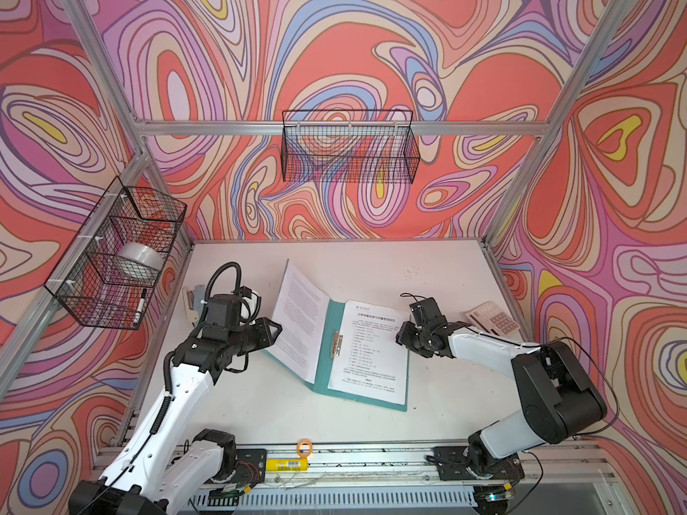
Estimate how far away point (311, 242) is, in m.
1.27
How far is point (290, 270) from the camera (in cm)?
93.2
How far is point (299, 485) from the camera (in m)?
0.72
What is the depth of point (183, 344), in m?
0.55
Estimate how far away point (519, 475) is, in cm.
73.1
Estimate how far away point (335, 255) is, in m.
1.28
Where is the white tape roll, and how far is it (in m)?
(147, 255), 0.772 m
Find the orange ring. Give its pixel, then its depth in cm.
(302, 441), 77.1 cm
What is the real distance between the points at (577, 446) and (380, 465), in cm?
50.0
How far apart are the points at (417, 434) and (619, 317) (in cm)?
53.9
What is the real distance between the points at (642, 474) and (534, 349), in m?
0.48
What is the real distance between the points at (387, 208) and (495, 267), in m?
0.48
